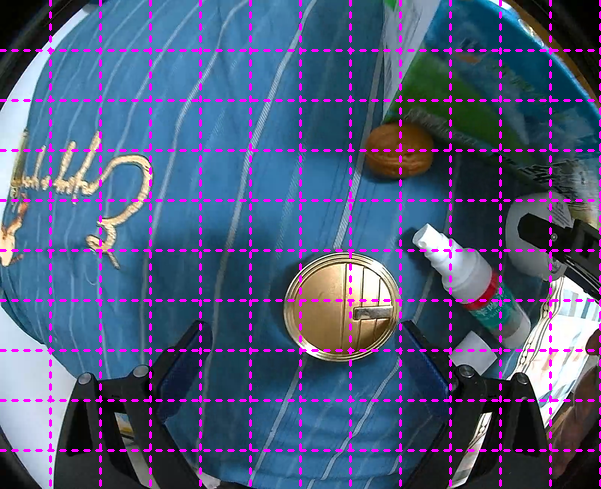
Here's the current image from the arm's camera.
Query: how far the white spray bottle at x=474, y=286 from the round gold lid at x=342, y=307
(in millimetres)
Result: That's roughly 76 mm.
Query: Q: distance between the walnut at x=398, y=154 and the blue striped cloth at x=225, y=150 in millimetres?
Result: I get 97 mm.
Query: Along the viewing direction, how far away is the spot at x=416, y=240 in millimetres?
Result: Maybe 114 mm.
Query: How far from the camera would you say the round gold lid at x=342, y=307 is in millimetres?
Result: Close to 111 mm.
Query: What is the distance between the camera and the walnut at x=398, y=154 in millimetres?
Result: Maybe 101 mm.
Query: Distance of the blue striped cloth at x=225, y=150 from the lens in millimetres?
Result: 122 mm.
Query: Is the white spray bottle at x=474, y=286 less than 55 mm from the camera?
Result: No
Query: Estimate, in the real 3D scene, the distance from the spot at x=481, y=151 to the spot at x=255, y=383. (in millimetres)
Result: 212 mm or so.
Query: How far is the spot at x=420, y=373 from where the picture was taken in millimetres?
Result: Its depth is about 76 mm.
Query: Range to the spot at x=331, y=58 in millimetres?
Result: Depth: 109 mm.
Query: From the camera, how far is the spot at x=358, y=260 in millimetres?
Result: It's 109 mm away.
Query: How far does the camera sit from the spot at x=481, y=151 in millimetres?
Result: Roughly 99 mm.
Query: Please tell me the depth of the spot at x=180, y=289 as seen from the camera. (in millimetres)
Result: Looks like 135 mm.
